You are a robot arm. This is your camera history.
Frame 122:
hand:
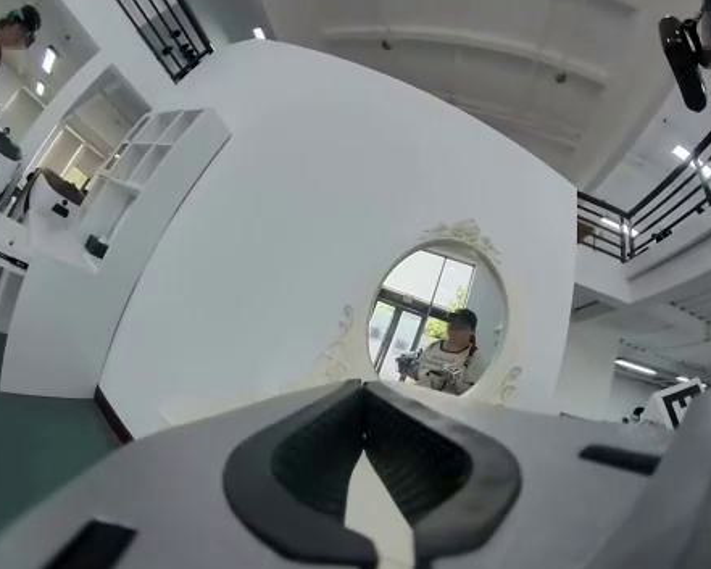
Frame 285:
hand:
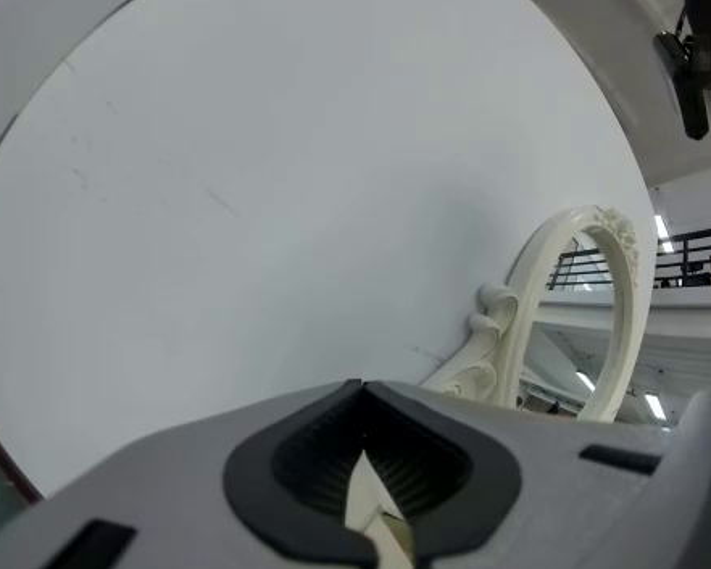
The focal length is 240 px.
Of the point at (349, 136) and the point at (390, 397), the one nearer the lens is the point at (390, 397).
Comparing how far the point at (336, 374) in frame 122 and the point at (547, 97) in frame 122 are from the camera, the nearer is the point at (336, 374) in frame 122.
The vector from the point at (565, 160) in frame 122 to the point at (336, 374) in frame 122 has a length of 6.01 metres.
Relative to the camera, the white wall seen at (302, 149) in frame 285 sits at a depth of 0.35 metres.
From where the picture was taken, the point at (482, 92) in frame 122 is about 3.47 metres away.
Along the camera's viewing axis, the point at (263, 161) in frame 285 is 0.34 metres out.
